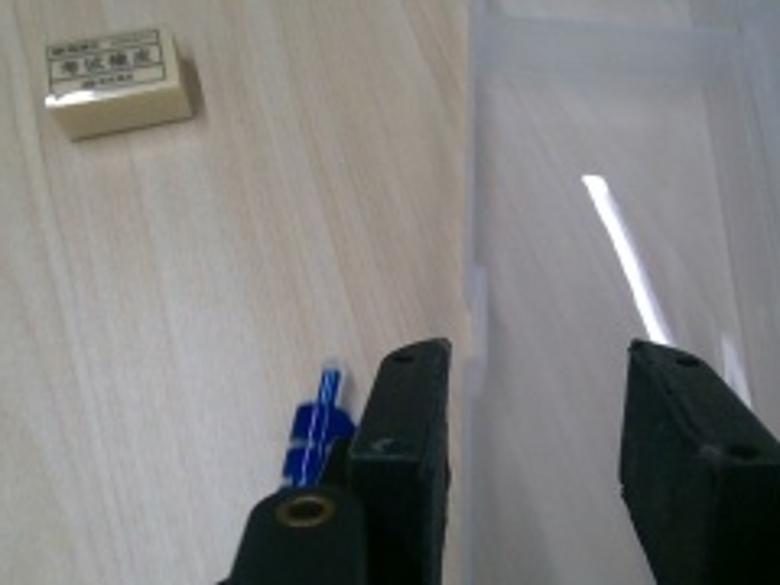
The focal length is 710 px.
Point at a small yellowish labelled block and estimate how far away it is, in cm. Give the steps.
Location: (115, 82)
Edges: (47, 94), (181, 69)
Span in the image = sqrt((181 - 47)^2 + (94 - 69)^2) = 136 px
True span ≈ 3.2 cm
Distance = focal length * true span / span in the image = 710 * 3.2 / 136 = 16.7 cm
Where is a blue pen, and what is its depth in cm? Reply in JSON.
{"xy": [313, 430], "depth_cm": 14.5}
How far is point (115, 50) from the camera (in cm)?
17.6
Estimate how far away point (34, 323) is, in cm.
16.0
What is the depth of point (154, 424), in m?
0.153
